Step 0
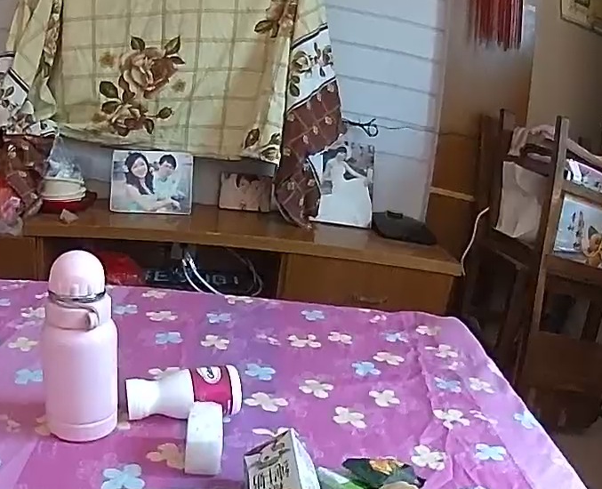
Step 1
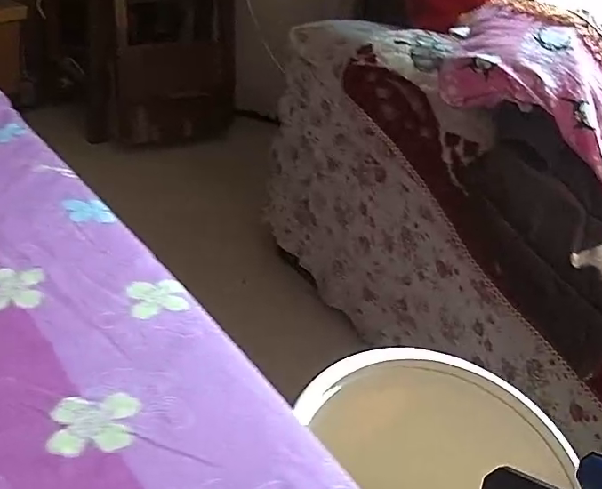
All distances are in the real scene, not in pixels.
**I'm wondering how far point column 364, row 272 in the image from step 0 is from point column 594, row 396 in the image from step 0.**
About 843 mm, straight-line.

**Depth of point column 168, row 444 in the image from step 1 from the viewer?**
Its depth is about 215 mm.

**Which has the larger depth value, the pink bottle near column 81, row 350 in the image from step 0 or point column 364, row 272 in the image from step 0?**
Point column 364, row 272 in the image from step 0 sits farther back.

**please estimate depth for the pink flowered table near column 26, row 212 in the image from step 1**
337 mm, roughly.

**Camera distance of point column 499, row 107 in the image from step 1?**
Somewhere near 630 mm.

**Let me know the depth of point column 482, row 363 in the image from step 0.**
Estimated at 775 mm.

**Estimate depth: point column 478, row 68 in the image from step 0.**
Point column 478, row 68 in the image from step 0 sits about 1833 mm away.

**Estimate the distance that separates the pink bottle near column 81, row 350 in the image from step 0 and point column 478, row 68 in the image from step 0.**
Estimated: 1802 mm.

